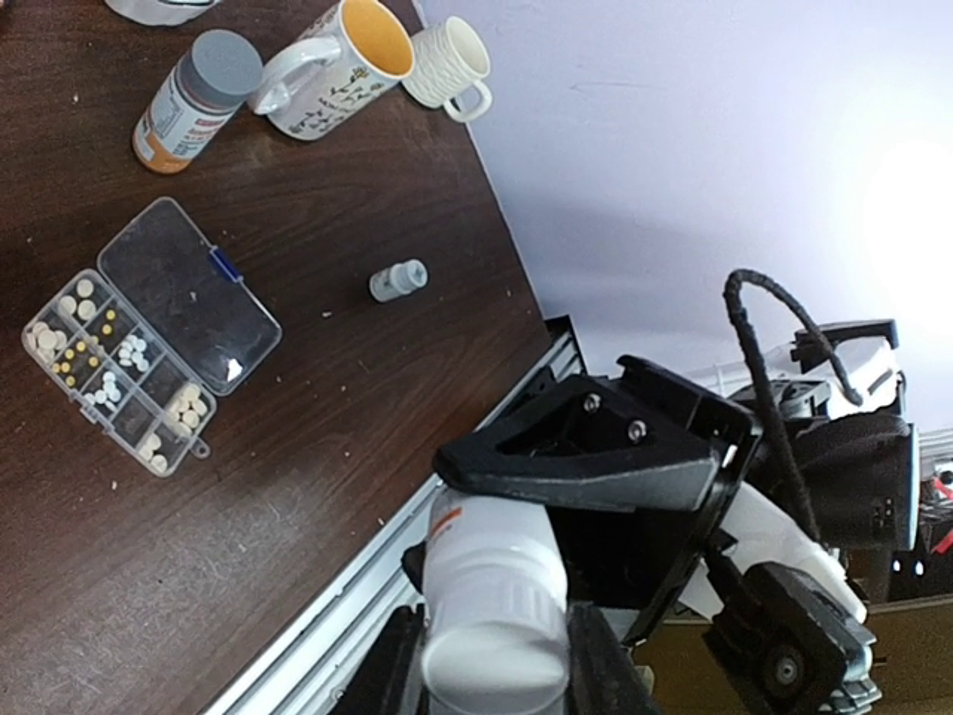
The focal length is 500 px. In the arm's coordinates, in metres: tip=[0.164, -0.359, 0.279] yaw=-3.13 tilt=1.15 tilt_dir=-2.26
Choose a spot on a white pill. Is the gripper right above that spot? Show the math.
White pill: pixel (87, 309)
Going straight down, the gripper lands at: (130, 544)
Offset right in the picture ≈ -0.058 m
Offset up in the picture ≈ 0.134 m
Picture right, in the arm's axes = (cos(yaw), sin(yaw)) = (cos(-3.13), sin(-3.13)) = (-1.000, -0.012)
Picture up, in the arm's axes = (-sin(yaw), cos(yaw)) = (0.012, -1.000)
Move = offset right · picture right + offset up · picture up = -0.058 · (-1.000, -0.012) + 0.134 · (0.012, -1.000) = (0.060, -0.133) m
Target = tip + move = (0.164, -0.359) + (0.060, -0.133) = (0.224, -0.492) m
Distance to move = √(0.060² + (-0.133)²) = 0.146 m
Lined up (within 0.02 m)? 0.146 ≥ 0.02, so no
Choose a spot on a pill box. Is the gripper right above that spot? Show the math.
Pill box: pixel (173, 309)
Going straight down, the gripper lands at: (130, 544)
Offset right in the picture ≈ 0.000 m
Offset up in the picture ≈ 0.156 m
Picture right, in the arm's axes = (cos(yaw), sin(yaw)) = (cos(-3.13), sin(-3.13)) = (-1.000, -0.012)
Picture up, in the arm's axes = (-sin(yaw), cos(yaw)) = (0.012, -1.000)
Move = offset right · picture right + offset up · picture up = 0.000 · (-1.000, -0.012) + 0.156 · (0.012, -1.000) = (0.002, -0.156) m
Target = tip + move = (0.164, -0.359) + (0.002, -0.156) = (0.166, -0.515) m
Distance to move = √(0.002² + (-0.156)²) = 0.156 m
Lined up (within 0.02 m)? 0.156 ≥ 0.02, so no
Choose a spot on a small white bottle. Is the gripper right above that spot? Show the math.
Small white bottle: pixel (402, 279)
Going straight down, the gripper lands at: (130, 544)
Offset right in the picture ≈ 0.178 m
Offset up in the picture ≈ 0.243 m
Picture right, in the arm's axes = (cos(yaw), sin(yaw)) = (cos(-3.13), sin(-3.13)) = (-1.000, -0.012)
Picture up, in the arm's axes = (-sin(yaw), cos(yaw)) = (0.012, -1.000)
Move = offset right · picture right + offset up · picture up = 0.178 · (-1.000, -0.012) + 0.243 · (0.012, -1.000) = (-0.175, -0.245) m
Target = tip + move = (0.164, -0.359) + (-0.175, -0.245) = (-0.011, -0.604) m
Distance to move = √((-0.175)² + (-0.245)²) = 0.301 m
Lined up (within 0.02 m)? 0.301 ≥ 0.02, so no
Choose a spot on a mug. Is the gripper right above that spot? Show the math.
Mug: pixel (352, 55)
Going straight down, the gripper lands at: (130, 544)
Offset right in the picture ≈ 0.027 m
Offset up in the picture ≈ 0.346 m
Picture right, in the arm's axes = (cos(yaw), sin(yaw)) = (cos(-3.13), sin(-3.13)) = (-1.000, -0.012)
Picture up, in the arm's axes = (-sin(yaw), cos(yaw)) = (0.012, -1.000)
Move = offset right · picture right + offset up · picture up = 0.027 · (-1.000, -0.012) + 0.346 · (0.012, -1.000) = (-0.023, -0.346) m
Target = tip + move = (0.164, -0.359) + (-0.023, -0.346) = (0.141, -0.705) m
Distance to move = √((-0.023)² + (-0.346)²) = 0.347 m
Lined up (within 0.02 m)? 0.347 ≥ 0.02, so no
